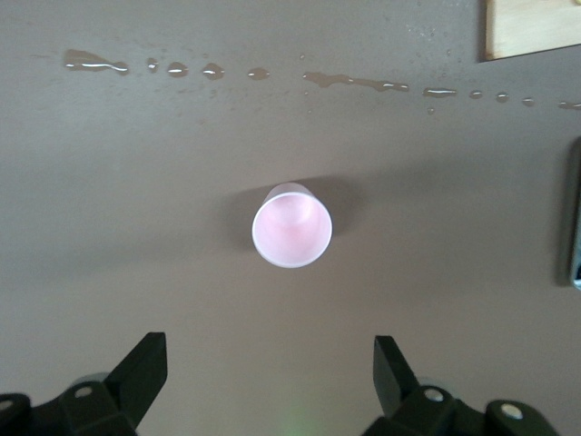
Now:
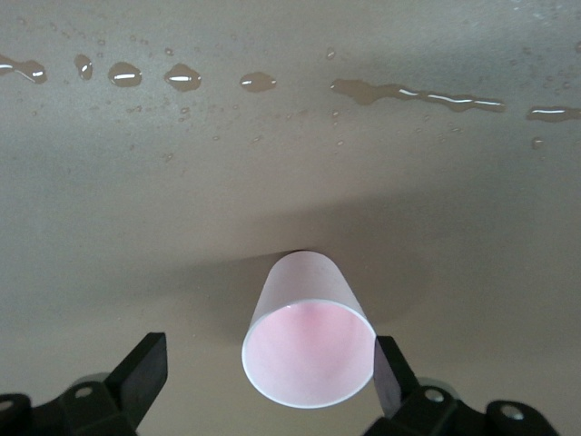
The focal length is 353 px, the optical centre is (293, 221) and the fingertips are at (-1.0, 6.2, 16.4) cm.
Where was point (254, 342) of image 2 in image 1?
[260, 220]
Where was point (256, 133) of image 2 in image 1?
[257, 106]
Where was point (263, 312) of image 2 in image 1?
[265, 201]
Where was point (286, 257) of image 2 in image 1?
[277, 186]
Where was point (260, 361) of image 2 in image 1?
[264, 232]
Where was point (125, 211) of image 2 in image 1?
[172, 158]
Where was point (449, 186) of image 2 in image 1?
[379, 139]
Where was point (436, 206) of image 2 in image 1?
[371, 153]
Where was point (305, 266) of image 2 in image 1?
[289, 186]
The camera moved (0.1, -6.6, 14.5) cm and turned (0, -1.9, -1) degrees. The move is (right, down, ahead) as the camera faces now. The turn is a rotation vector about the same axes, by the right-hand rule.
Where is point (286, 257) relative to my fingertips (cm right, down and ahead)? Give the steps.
In image 1: (277, 186)
Lens distortion: small
Without the rotation = (277, 186) rotated by (0, 1.9, 1) degrees = (289, 186)
Disparity in y = 186 - 257 = -71 px
Pixels from centre = 186 - 221 = -35 px
Depth = (focal length * move down - pixels from centre * move ahead) / disparity = (353 * (-6.6) - (-35) * 14.5) / (-71) = (-2329.8 - (-507.5)) / (-71) = -1822.3 / (-71) = 25.7 cm
Right of the camera = (x - centre x) * depth / focal length = (286 - 293) * 25.7 / 353 = -0.5 cm
Down from the camera = (y - centre y) * depth / focal length = (257 - 221) * 25.7 / 353 = 2.6 cm
From the fingertips = (right, down, depth) - fingertips = (-0.5, 2.6, 25.7) - (-1.0, 6.2, 16.4) = (0.5, -3.6, 9.3) cm
Would closing now pinch that exact spot? no
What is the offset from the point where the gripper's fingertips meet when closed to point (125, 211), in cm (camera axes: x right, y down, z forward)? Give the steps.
In image 1: (172, 158)
Lens distortion: small
Without the rotation = (172, 158) rotated by (0, 1.9, 1) degrees = (186, 157)
Disparity in x = 186 - 125 = 61 px
Pixels from centre = 186 - 293 = -107 px
Depth = (focal length * move right - pixels from centre * move ahead) / disparity = (353 * 0.1 - (-107) * 14.5) / 61 = (35.3 - (-1551.5)) / 61 = 1586.8 / 61 = 26.0 cm
Right of the camera = (x - centre x) * depth / focal length = (125 - 293) * 26.0 / 353 = -12.4 cm
Down from the camera = (y - centre y) * depth / focal length = (211 - 221) * 26.0 / 353 = -0.7 cm
From the fingertips = (right, down, depth) - fingertips = (-12.4, -0.7, 26.0) - (-1.0, 6.2, 16.4) = (-11.4, -6.9, 9.6) cm
Would closing now pinch that exact spot? no
